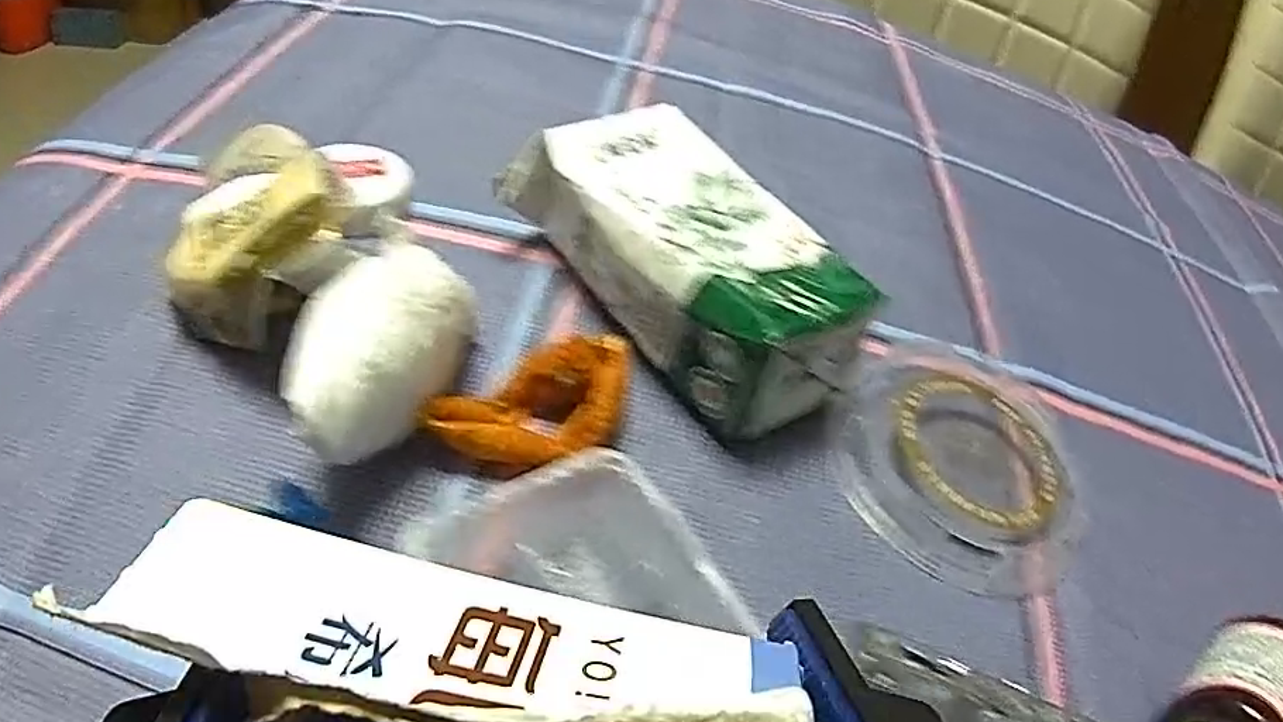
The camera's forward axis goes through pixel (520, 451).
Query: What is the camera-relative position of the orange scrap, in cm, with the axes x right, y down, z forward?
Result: [1.0, -0.1, 21.7]
